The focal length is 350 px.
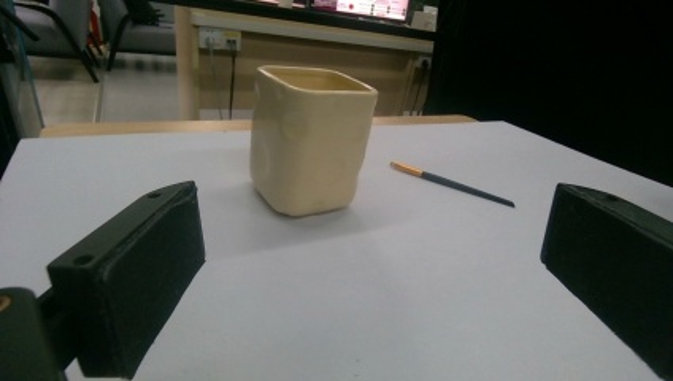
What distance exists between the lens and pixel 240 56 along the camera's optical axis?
5.067ft

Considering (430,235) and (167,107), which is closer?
(430,235)

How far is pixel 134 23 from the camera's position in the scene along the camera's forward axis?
3281 mm

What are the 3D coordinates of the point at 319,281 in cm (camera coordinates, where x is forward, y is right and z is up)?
(24.3, -1.2, -6.4)

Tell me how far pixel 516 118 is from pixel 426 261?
1277 mm

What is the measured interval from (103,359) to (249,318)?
0.154m

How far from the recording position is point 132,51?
329.9 centimetres

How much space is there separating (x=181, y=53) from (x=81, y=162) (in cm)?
161.9

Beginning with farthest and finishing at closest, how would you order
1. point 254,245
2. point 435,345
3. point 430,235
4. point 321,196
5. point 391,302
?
point 430,235 > point 321,196 > point 254,245 > point 391,302 > point 435,345

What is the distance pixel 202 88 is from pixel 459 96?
115.8 centimetres

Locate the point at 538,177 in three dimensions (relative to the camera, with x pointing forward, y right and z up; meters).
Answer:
(0.490, 0.289, 0.020)

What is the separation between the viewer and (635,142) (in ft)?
3.348

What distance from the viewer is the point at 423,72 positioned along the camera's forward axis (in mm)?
1990

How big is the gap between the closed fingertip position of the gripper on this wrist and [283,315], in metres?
0.133

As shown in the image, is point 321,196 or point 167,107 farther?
point 167,107

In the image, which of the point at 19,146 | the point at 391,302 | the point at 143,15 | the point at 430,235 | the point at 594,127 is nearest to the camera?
the point at 391,302

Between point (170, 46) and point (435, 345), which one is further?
point (170, 46)

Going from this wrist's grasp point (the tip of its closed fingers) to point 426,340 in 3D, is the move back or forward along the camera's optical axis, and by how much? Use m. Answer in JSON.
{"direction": "forward", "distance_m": 0.101}

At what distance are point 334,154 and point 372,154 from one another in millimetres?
198

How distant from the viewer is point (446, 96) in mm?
1607

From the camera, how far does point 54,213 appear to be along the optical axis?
0.856ft

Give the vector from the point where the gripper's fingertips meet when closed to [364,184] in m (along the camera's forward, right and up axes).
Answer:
(0.273, 0.021, 0.008)

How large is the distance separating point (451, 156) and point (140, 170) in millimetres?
403

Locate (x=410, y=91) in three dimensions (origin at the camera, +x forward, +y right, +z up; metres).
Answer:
(2.035, 0.436, 0.588)

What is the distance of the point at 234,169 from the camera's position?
368 mm

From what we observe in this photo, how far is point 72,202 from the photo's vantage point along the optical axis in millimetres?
277

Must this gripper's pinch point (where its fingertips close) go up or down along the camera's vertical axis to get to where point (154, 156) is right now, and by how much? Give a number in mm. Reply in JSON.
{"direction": "up", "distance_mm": 39}
